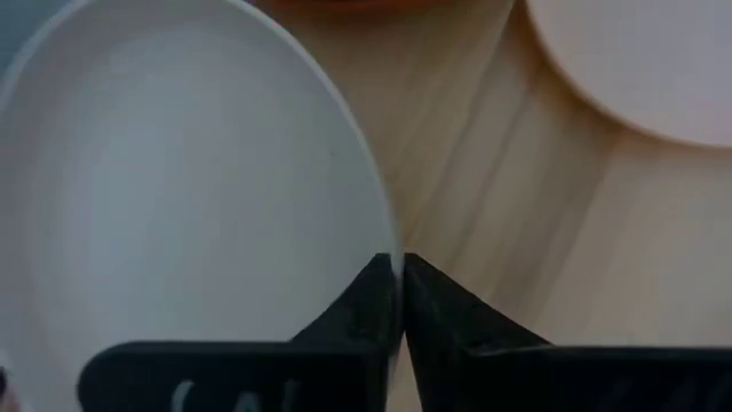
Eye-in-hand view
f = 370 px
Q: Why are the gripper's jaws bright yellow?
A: They're actually black.
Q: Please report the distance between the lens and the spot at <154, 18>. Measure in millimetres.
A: 117 millimeters.
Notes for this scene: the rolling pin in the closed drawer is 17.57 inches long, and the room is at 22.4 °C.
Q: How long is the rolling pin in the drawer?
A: The rolling pin is 17.57 inches long.
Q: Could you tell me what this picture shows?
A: A black gripper is holding the rim of a pale, round plate-like object above a wooden surface, with another pale rounded item at the upper right.
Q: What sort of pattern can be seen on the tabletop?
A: It has streaky wood grain in lighter and darker tan bands.
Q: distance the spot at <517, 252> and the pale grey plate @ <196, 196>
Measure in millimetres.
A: 149 millimeters.
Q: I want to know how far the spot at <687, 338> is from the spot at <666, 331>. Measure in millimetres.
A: 10 millimeters.
